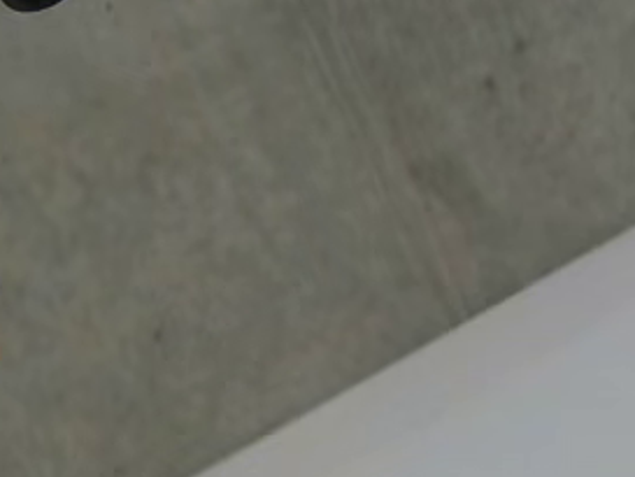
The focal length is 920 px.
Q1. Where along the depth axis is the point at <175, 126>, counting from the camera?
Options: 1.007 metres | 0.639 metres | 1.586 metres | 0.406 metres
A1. 0.639 metres

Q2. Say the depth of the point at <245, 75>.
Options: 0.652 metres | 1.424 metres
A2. 0.652 metres

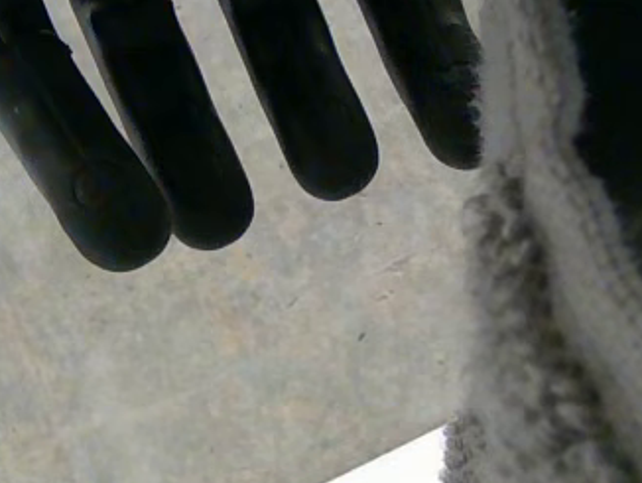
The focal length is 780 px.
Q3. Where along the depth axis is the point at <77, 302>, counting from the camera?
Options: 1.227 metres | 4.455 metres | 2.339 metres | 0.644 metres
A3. 0.644 metres

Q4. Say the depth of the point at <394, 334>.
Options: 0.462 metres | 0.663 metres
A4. 0.663 metres

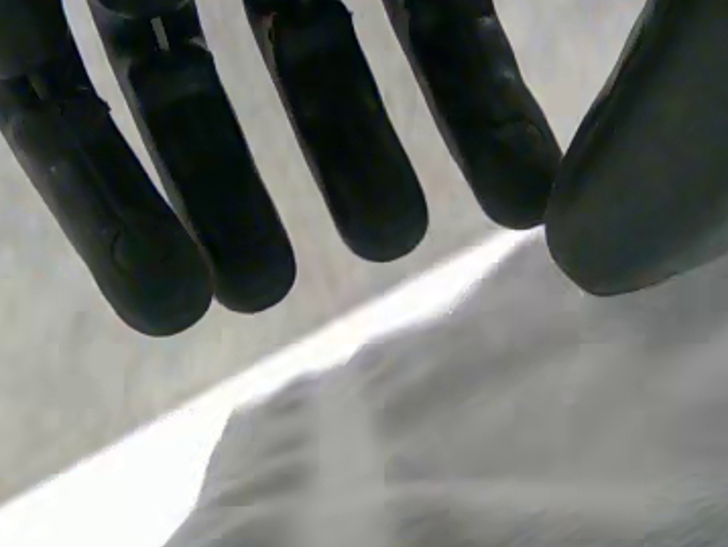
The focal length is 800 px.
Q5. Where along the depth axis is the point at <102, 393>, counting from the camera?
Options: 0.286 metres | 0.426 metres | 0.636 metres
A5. 0.636 metres

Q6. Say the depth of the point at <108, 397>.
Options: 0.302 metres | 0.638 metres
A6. 0.638 metres

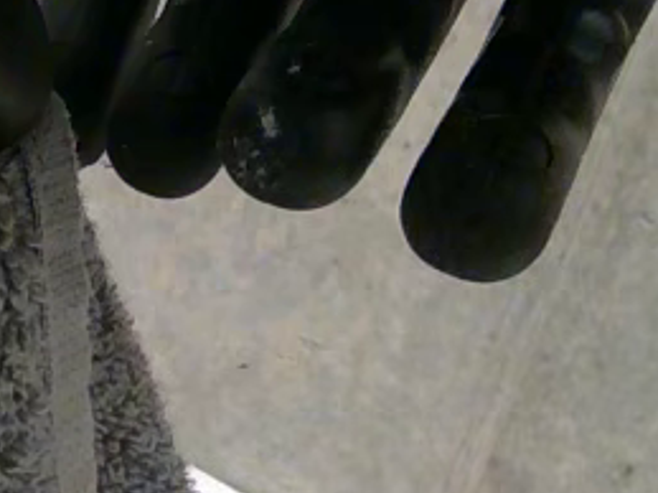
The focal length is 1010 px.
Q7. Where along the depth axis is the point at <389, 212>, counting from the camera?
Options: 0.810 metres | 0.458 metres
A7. 0.810 metres

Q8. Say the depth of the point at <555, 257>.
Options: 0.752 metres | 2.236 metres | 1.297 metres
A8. 0.752 metres

